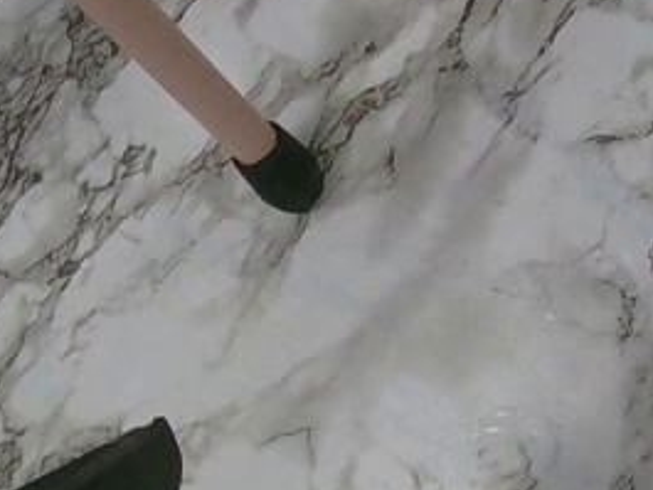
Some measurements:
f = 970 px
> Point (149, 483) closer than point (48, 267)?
Yes.
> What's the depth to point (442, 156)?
About 288 mm.
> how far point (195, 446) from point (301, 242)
About 70 mm.
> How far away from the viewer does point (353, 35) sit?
About 306 mm.
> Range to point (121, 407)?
About 314 mm.
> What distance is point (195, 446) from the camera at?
About 302 mm.
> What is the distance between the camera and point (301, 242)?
About 300 mm.
